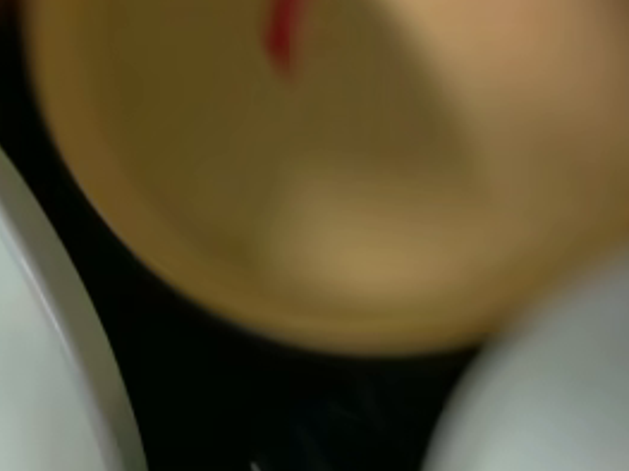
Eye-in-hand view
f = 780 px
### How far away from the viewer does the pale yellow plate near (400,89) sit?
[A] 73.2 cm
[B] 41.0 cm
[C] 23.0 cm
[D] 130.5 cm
[C] 23.0 cm

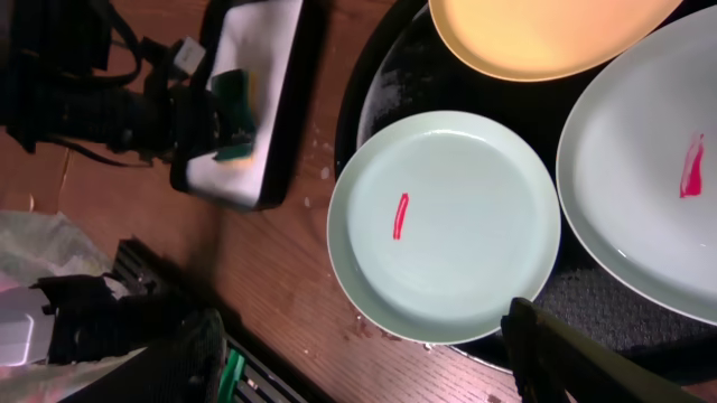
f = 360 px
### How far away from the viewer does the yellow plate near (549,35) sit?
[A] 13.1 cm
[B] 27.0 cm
[B] 27.0 cm

